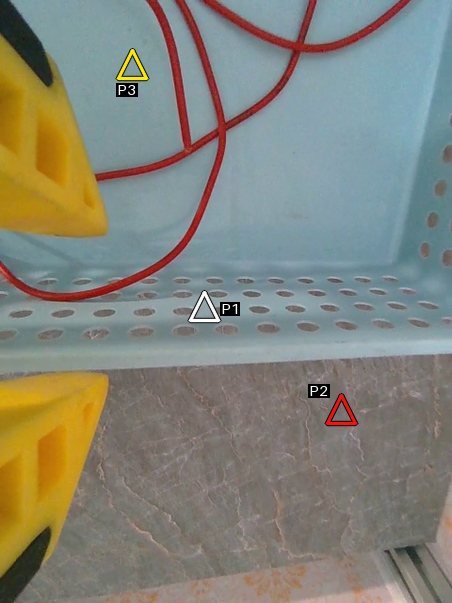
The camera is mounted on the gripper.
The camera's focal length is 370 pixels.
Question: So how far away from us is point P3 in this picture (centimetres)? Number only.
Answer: 15.3

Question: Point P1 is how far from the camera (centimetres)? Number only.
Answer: 14.9

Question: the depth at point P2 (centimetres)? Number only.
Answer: 24.2

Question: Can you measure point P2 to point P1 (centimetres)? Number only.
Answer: 14.3

